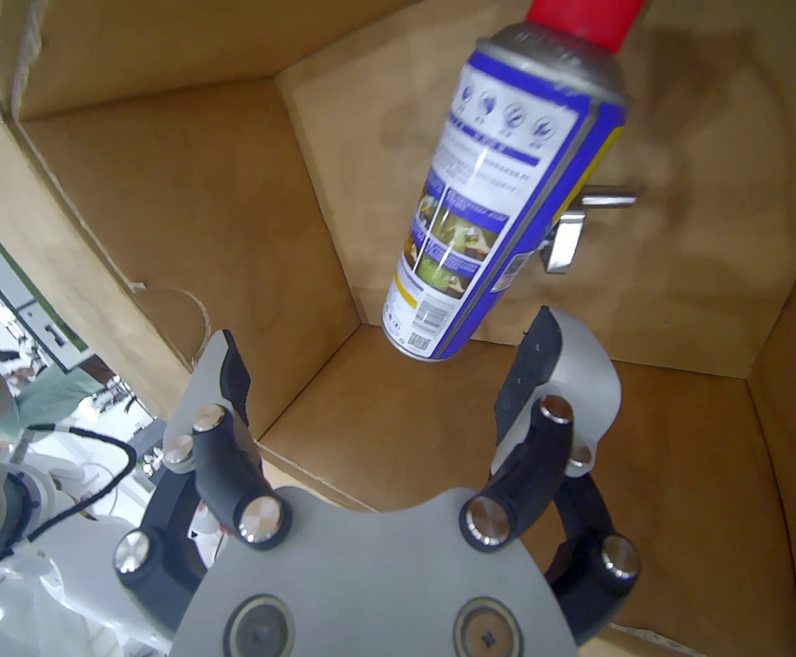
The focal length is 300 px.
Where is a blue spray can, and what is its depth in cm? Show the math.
Pixel: (498, 205)
Edge pixels: (435, 148), (576, 195)
Size in the image = √((576 - 435)² + (195 - 148)²) = 149 px
True size ≈ 6.0 cm
Depth = focal length × true size / size in the image = 300 × 6.0 / 149 = 12.1 cm
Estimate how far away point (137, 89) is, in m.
0.129
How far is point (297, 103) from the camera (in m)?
0.197
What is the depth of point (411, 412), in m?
0.204
